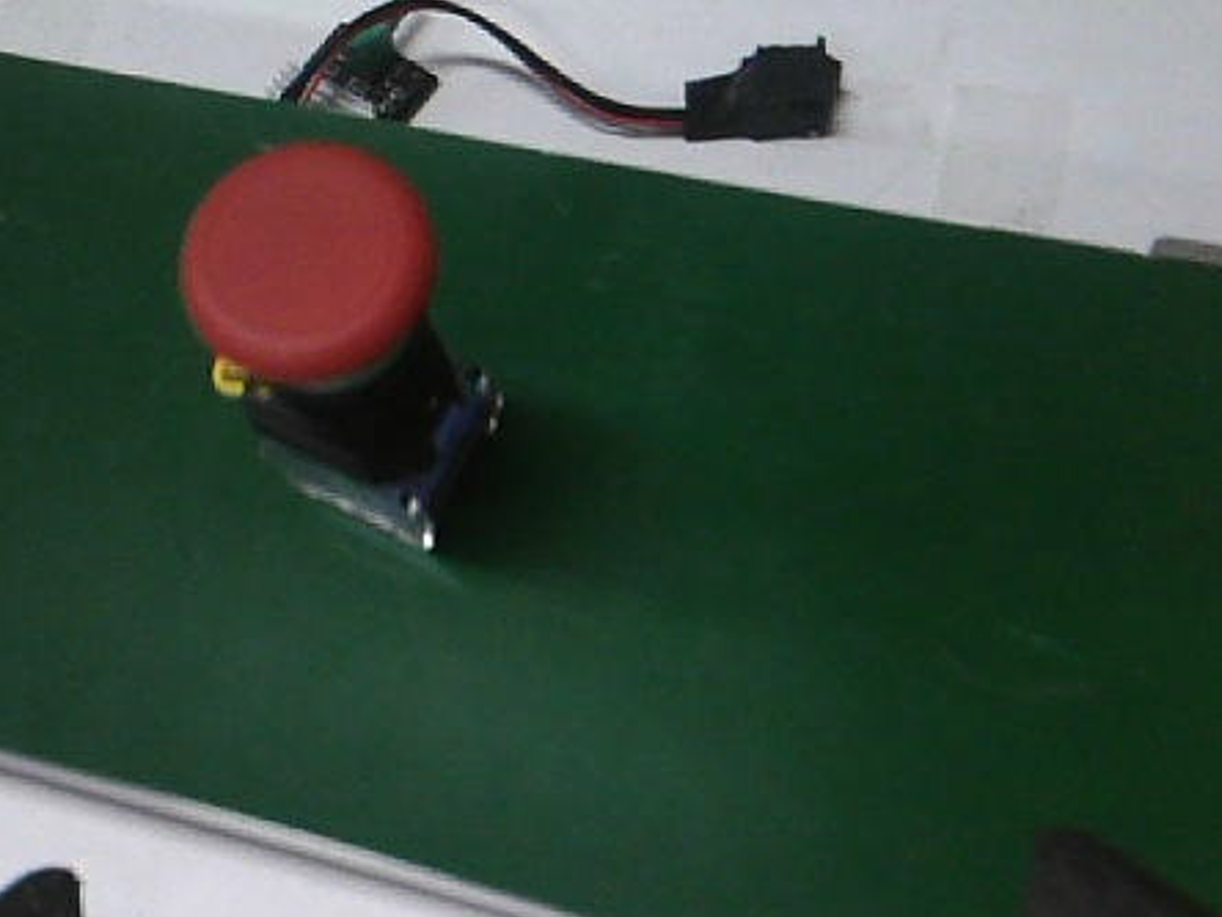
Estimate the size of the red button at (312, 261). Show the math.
Actual size ~ 3.5 cm
Edge pixels: (189, 303), (429, 223)
Apparent size = sqrt((429 - 189)**2 + (303 - 223)**2) = 253 px
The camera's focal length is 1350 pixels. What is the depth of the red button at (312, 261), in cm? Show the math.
Distance from the camera = focal length * actual size / apparent size = 1350 * 3.5 / 253 = 18.7 cm
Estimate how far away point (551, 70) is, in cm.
36.4
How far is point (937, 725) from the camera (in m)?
0.241
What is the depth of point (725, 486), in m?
0.260
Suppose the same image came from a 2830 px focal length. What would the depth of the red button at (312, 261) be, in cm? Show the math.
Distance from the camera = focal length * actual size / apparent size = 2830 * 3.5 / 253 = 39.2 cm
